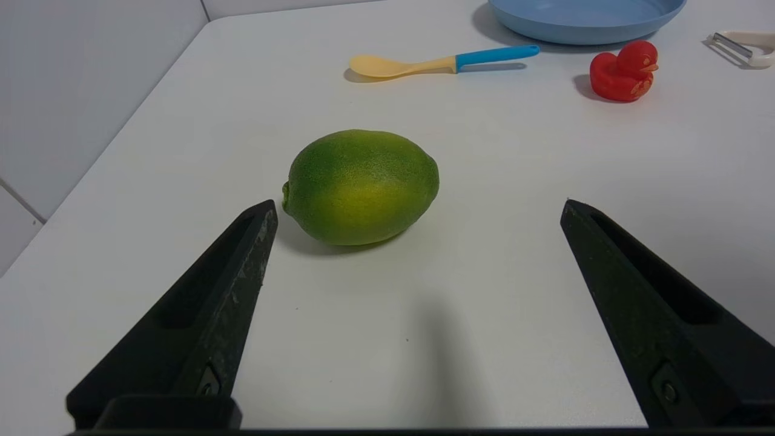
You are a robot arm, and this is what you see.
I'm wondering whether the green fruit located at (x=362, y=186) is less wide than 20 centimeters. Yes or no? Yes
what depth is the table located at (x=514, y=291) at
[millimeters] 202 millimeters
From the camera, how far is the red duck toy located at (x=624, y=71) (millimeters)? 303 millimeters
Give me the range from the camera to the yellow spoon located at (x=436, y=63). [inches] 14.7 inches
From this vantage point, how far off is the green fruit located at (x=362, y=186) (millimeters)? 190 millimeters
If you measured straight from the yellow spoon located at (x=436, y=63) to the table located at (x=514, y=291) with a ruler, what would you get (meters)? 0.254 meters
